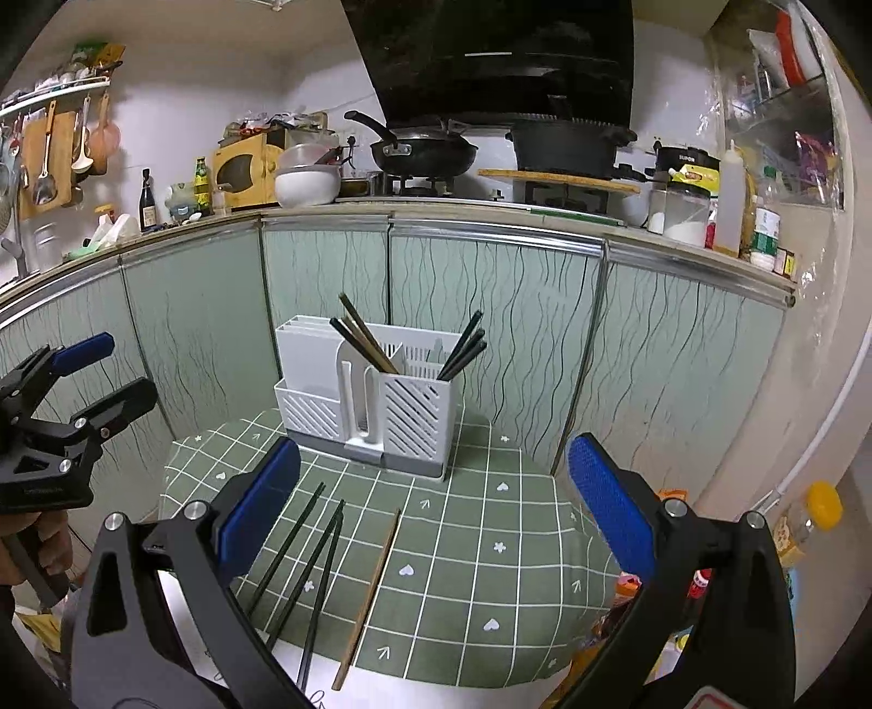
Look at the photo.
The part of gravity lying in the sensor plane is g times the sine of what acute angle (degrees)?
62
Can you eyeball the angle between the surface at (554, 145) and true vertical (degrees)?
4
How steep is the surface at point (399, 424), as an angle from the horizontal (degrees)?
90
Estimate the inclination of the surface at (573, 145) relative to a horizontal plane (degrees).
87
